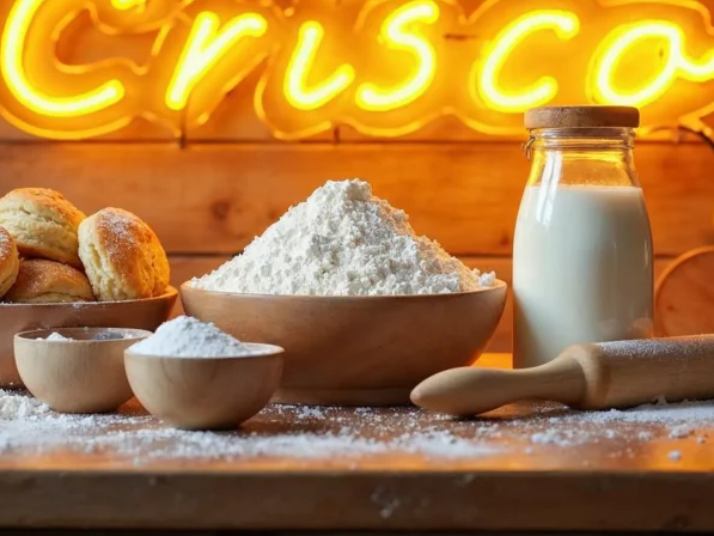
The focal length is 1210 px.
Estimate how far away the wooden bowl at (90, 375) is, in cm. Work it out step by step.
Endpoints: (17, 334), (146, 337)
Actual size ~ 12.0 cm
Size in pixels = sqrt((146 - 17)**2 + (337 - 334)**2) = 129 px
Distance = focal length * actual size / size in pixels = 1210 * 12.0 / 129 = 112.6 cm
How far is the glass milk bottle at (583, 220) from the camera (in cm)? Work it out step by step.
Endpoints: (541, 106), (546, 363)
Actual size ~ 26.9 cm
Size in pixels = sqrt((546 - 541)**2 + (363 - 106)**2) = 257 px
Distance = focal length * actual size / size in pixels = 1210 * 26.9 / 257 = 126.6 cm
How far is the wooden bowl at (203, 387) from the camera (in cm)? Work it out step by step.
Endpoints: (128, 382), (282, 375)
Actual size ~ 13.2 cm
Size in pixels = sqrt((282 - 128)**2 + (382 - 375)**2) = 154 px
Distance = focal length * actual size / size in pixels = 1210 * 13.2 / 154 = 103.7 cm
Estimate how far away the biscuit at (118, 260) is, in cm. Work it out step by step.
Endpoints: (121, 208), (121, 300)
Actual size ~ 9.7 cm
Size in pixels = 300 - 208 = 92 px
Distance = focal length * actual size / size in pixels = 1210 * 9.7 / 92 = 127.6 cm
